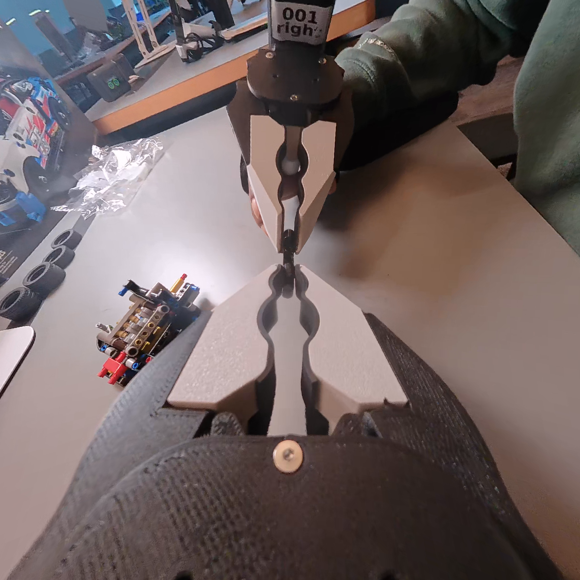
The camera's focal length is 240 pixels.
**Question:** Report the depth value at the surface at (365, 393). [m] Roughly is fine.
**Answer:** 0.07 metres.

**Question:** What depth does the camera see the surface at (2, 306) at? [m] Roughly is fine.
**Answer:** 0.32 metres.

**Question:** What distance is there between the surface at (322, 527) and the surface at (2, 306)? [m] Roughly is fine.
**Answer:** 0.48 metres.

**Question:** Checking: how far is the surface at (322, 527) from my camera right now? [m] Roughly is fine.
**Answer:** 0.04 metres.

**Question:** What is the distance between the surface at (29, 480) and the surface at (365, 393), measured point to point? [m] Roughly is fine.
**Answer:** 0.30 metres.

